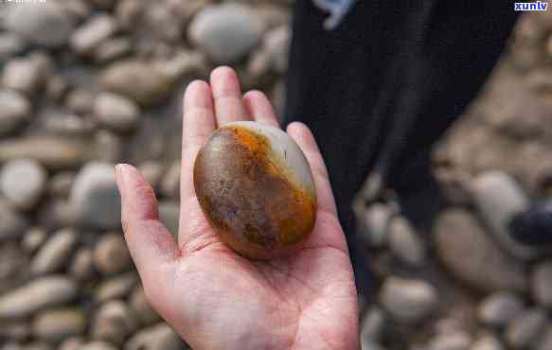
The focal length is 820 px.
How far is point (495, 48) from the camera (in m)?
0.839
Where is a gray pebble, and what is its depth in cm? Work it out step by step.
Position in the image: (475, 254)
Endpoints: (436, 220), (524, 290)
Size in pixels = sqrt((524 - 436)^2 + (290 - 220)^2) = 112 px
Actual size ≈ 14.7 cm
Distance from the camera = focal length * actual size / size in pixels = 820 * 14.7 / 112 = 107.6 cm
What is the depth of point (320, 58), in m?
0.933
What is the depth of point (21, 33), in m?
1.215
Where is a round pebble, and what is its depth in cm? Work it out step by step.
Position in the image: (408, 299)
Endpoints: (380, 292), (437, 306)
Size in pixels = sqrt((437 - 380)^2 + (306 - 292)^2) = 59 px
Actual size ≈ 7.6 cm
Distance from the camera = focal length * actual size / size in pixels = 820 * 7.6 / 59 = 105.6 cm
